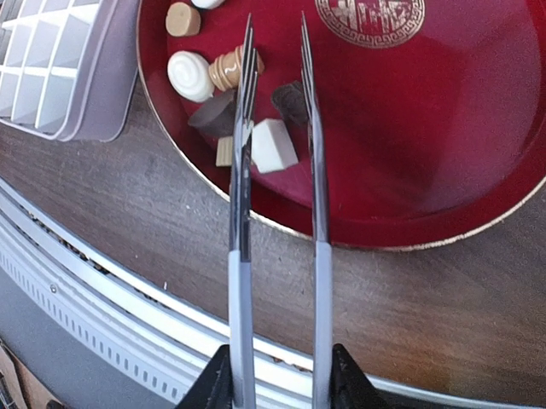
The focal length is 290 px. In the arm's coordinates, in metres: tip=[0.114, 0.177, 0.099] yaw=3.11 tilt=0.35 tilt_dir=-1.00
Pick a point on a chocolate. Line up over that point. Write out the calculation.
Chocolate: at (213, 119)
Going straight down, the gripper lands at: (281, 356)
Offset right in the picture ≈ -0.048 m
Offset up in the picture ≈ 0.092 m
Picture right, in the arm's axes = (cos(yaw), sin(yaw)) = (cos(3.11), sin(3.11)) = (-1.000, 0.032)
Picture up, in the arm's axes = (-sin(yaw), cos(yaw)) = (-0.032, -1.000)
Move = offset right * picture right + offset up * picture up = -0.048 * (-1.000, 0.032) + 0.092 * (-0.032, -1.000) = (0.045, -0.094) m
Target = tip + move = (0.114, 0.177) + (0.045, -0.094) = (0.159, 0.083) m
Length of the move = sqrt(0.045^2 + (-0.094)^2) = 0.104 m
Already lined up (within 0.02 m)? 0.104 >= 0.02, so no
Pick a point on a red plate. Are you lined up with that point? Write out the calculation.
Red plate: at (431, 85)
Going straight down, the gripper lands at: (281, 356)
Offset right in the picture ≈ 0.075 m
Offset up in the picture ≈ 0.114 m
Picture right, in the arm's axes = (cos(yaw), sin(yaw)) = (cos(3.11), sin(3.11)) = (-1.000, 0.032)
Picture up, in the arm's axes = (-sin(yaw), cos(yaw)) = (-0.032, -1.000)
Move = offset right * picture right + offset up * picture up = 0.075 * (-1.000, 0.032) + 0.114 * (-0.032, -1.000) = (-0.079, -0.112) m
Target = tip + move = (0.114, 0.177) + (-0.079, -0.112) = (0.035, 0.065) m
Length of the move = sqrt((-0.079)^2 + (-0.112)^2) = 0.137 m
Lined up (within 0.02 m)? 0.137 >= 0.02, so no
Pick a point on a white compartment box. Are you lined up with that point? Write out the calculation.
White compartment box: at (65, 93)
Going straight down, the gripper lands at: (281, 356)
Offset right in the picture ≈ -0.172 m
Offset up in the picture ≈ 0.129 m
Picture right, in the arm's axes = (cos(yaw), sin(yaw)) = (cos(3.11), sin(3.11)) = (-1.000, 0.032)
Picture up, in the arm's axes = (-sin(yaw), cos(yaw)) = (-0.032, -1.000)
Move = offset right * picture right + offset up * picture up = -0.172 * (-1.000, 0.032) + 0.129 * (-0.032, -1.000) = (0.168, -0.135) m
Target = tip + move = (0.114, 0.177) + (0.168, -0.135) = (0.282, 0.042) m
Length of the move = sqrt(0.168^2 + (-0.135)^2) = 0.216 m
Lined up (within 0.02 m)? 0.216 >= 0.02, so no
